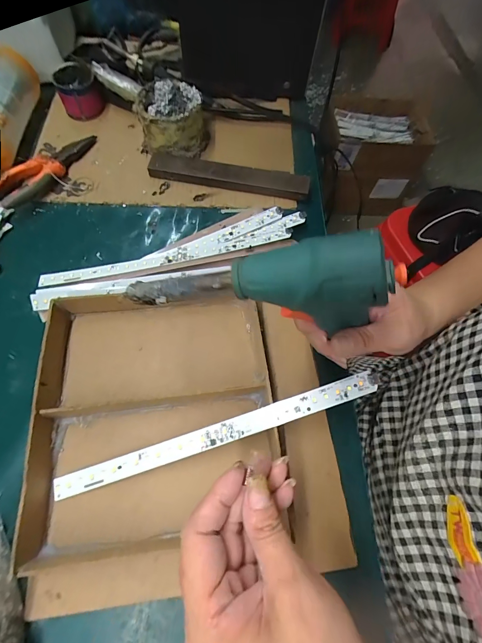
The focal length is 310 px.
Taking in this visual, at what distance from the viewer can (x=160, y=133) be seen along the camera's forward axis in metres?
0.390

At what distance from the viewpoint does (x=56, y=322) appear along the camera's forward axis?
30.6 centimetres

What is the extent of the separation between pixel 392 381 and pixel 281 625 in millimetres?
225

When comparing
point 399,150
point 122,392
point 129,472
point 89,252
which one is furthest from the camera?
point 399,150

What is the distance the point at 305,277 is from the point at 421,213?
0.685 m

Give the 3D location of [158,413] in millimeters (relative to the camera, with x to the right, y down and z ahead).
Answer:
(-78, 87, 294)

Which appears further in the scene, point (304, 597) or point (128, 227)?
point (128, 227)

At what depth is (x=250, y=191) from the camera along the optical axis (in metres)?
0.403

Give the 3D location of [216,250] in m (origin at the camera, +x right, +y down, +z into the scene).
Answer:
(-0.028, -0.082, 0.359)

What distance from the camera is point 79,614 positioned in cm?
23.5

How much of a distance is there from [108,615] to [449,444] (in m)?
0.280

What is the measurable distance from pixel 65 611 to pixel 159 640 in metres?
0.074

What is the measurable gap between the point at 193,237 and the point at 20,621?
0.368 m

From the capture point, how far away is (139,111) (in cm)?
38.5

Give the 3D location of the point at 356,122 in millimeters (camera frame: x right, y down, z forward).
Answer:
(425, -733, 1146)

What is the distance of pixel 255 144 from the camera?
487 millimetres

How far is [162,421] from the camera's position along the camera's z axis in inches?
11.44

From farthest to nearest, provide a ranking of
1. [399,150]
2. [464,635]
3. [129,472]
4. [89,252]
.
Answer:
[399,150]
[89,252]
[129,472]
[464,635]

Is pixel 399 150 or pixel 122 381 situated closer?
pixel 122 381

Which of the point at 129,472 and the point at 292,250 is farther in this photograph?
the point at 129,472

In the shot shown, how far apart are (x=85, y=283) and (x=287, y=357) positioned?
0.232 metres

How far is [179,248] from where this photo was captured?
363 mm

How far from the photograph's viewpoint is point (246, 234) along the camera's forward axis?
0.374 meters
